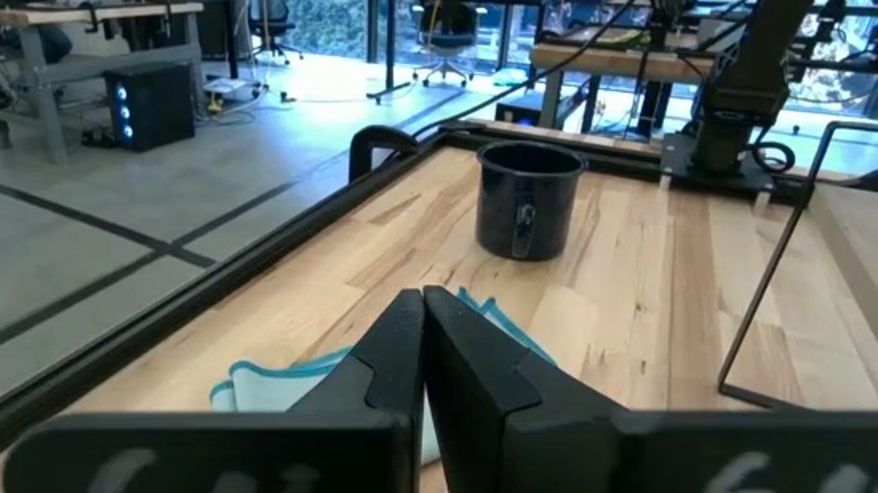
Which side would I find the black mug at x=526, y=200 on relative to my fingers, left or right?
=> right
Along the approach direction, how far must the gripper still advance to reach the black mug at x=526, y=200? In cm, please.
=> 35.1
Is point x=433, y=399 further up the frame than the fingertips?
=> no
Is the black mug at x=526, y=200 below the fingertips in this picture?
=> no
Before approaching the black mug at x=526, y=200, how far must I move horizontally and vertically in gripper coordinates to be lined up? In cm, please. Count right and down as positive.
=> 13.0, 8.9
